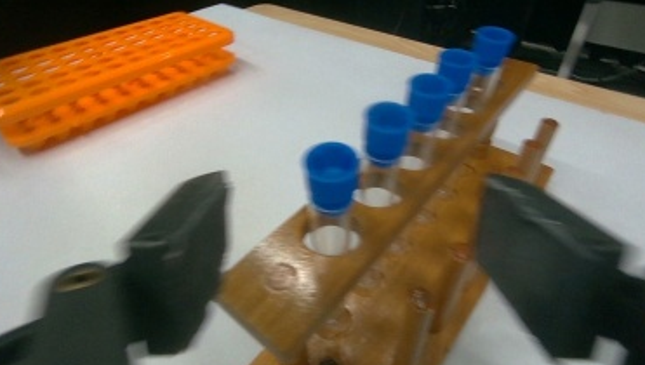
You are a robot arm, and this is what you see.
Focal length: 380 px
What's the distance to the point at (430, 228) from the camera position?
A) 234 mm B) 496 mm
A
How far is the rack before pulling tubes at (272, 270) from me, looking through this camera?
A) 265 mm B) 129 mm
B
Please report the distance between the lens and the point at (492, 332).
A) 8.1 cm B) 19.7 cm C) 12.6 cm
B
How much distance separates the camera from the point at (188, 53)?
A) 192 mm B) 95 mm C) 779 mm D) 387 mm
D
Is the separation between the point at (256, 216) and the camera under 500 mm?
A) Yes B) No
A
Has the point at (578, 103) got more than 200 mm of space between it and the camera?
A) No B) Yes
B
